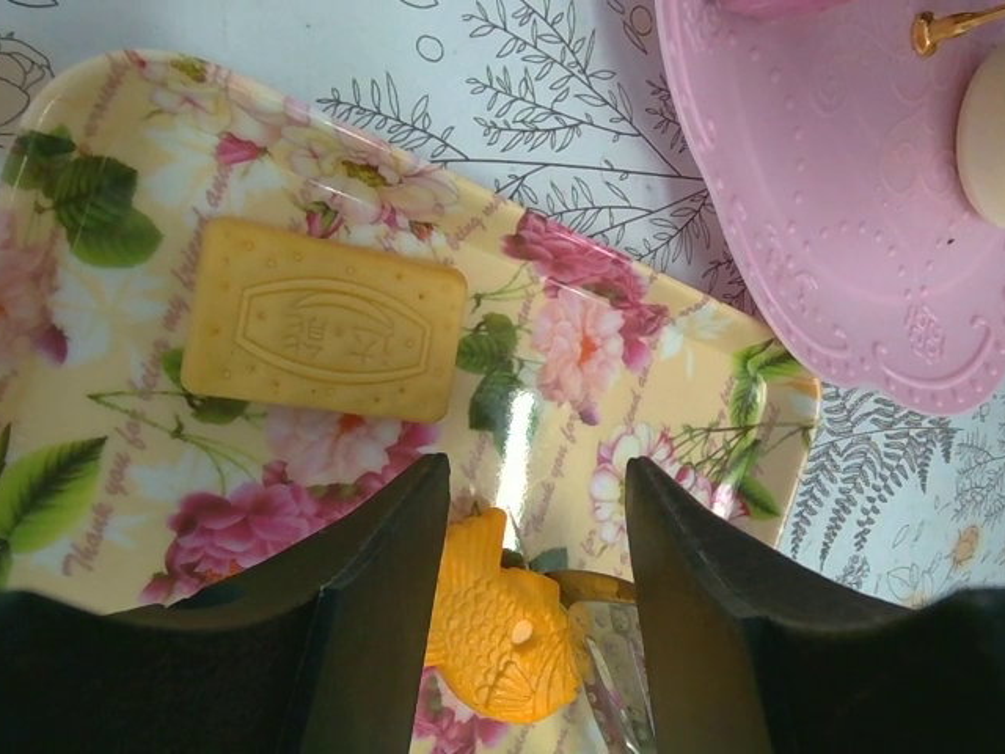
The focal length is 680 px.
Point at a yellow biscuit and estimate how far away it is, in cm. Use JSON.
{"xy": [325, 329], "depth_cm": 14.1}
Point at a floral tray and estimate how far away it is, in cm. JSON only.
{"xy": [102, 487], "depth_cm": 13.3}
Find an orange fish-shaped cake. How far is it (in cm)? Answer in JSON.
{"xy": [501, 651], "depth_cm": 16.4}
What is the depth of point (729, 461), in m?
0.220
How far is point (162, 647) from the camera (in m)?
0.044
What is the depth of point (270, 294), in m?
0.135
